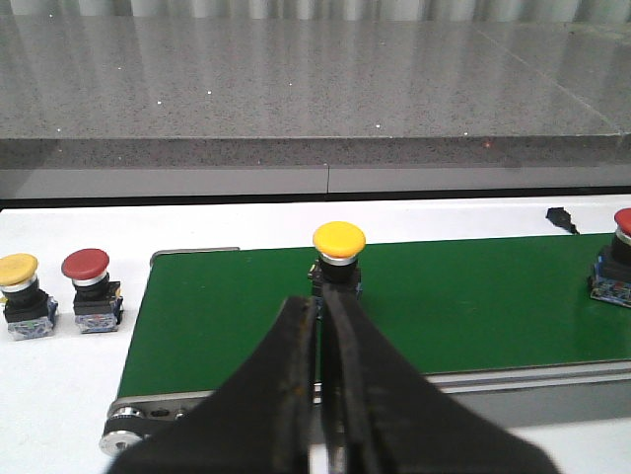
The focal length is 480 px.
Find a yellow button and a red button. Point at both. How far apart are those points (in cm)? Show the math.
Yellow button: pixel (338, 239), depth: about 35.3 cm
Red button: pixel (86, 264), depth: about 42.2 cm
Gap across the image: about 21.7 cm
Depth gap = 42.2 - 35.3 = 6.9 cm
Total distance = sqrt(gap across the image^2 + depth gap^2) = sqrt(21.7^2 + 6.9^2) = 22.8 cm
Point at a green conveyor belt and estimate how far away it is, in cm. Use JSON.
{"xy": [489, 303], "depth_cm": 39.8}
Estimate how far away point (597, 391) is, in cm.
37.0
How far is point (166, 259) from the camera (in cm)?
43.7
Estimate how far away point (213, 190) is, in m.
0.635
